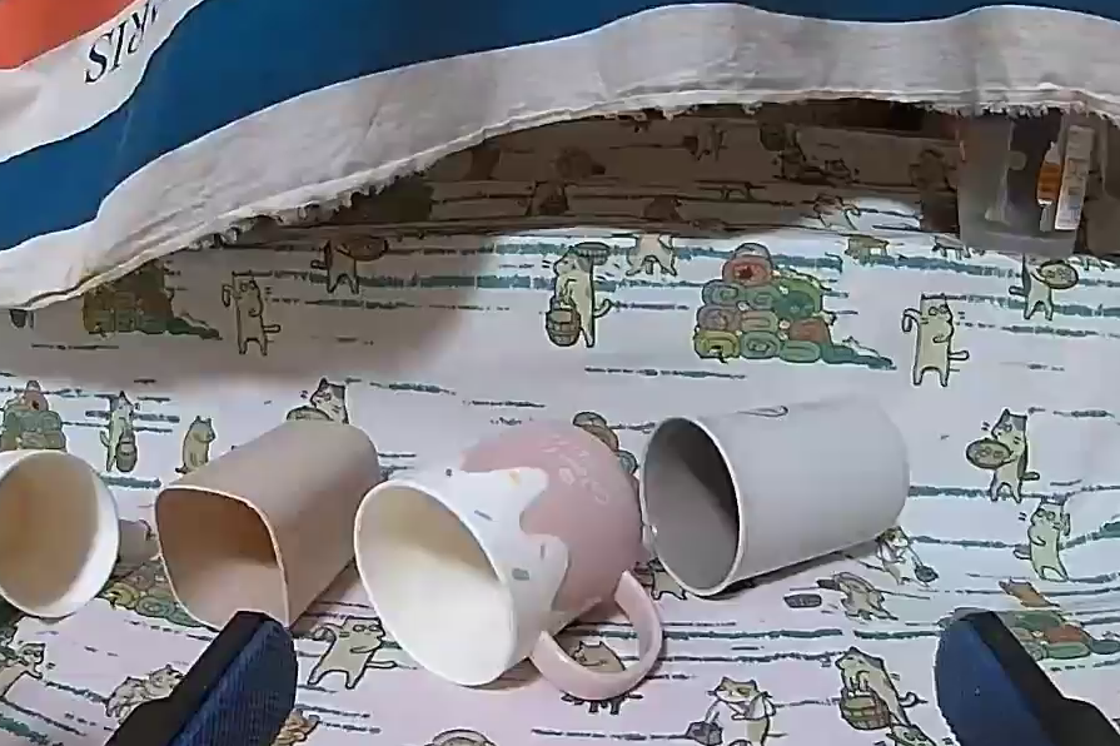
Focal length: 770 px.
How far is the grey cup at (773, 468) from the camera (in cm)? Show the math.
Real span ≈ 7.1 cm
Opposite edges: (767, 409), (784, 571)
Span in pixels = √((784 - 767)² + (571 - 409)²) = 163 px
Depth = focal length × real span / span in pixels = 770 × 7.1 / 163 = 33.5 cm
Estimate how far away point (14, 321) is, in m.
0.41
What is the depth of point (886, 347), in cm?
39.9
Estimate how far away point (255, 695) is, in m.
0.09
